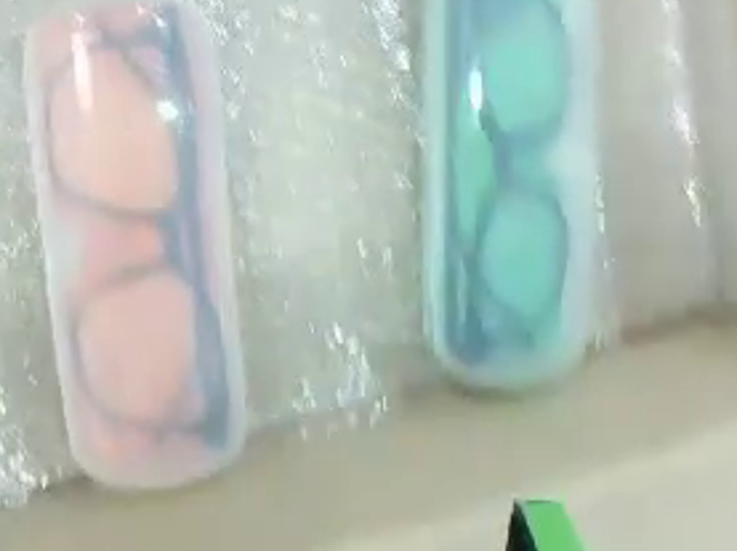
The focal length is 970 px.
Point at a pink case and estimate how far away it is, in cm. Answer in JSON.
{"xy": [121, 70], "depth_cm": 30.2}
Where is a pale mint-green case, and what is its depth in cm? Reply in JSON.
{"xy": [514, 238], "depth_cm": 31.9}
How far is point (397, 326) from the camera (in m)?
0.340
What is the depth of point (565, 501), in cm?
27.5
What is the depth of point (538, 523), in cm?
12.7
